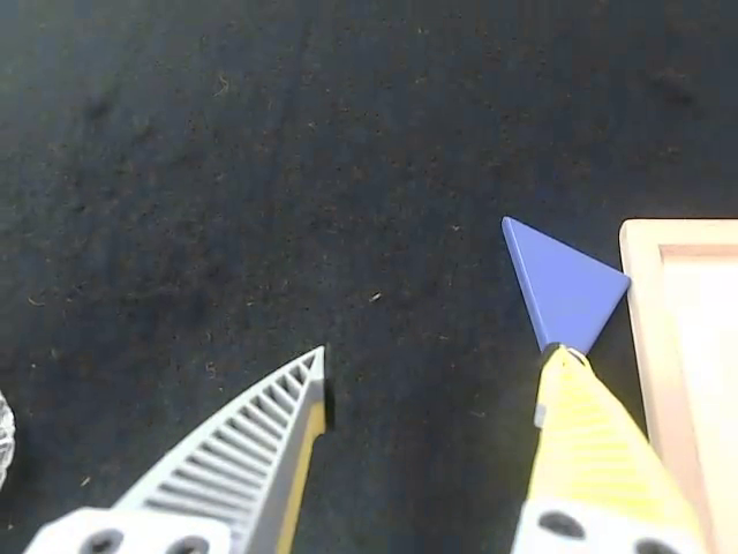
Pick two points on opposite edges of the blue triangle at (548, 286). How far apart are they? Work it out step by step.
True size ≈ 3.0 cm
Edges: (531, 321), (569, 246)
Size in pixels = √((569 - 531)² + (321 - 246)²) = 84 px
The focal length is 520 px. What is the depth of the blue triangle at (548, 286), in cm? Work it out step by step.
Distance from the camera = focal length × true size / size in pixels = 520 × 3.0 / 84 = 18.6 cm
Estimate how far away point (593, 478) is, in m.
0.090
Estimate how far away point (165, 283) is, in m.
0.204
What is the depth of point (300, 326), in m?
0.188
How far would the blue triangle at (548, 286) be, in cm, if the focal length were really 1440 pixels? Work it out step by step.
Distance from the camera = focal length × true size / size in pixels = 1440 × 3.0 / 84 = 51.4 cm
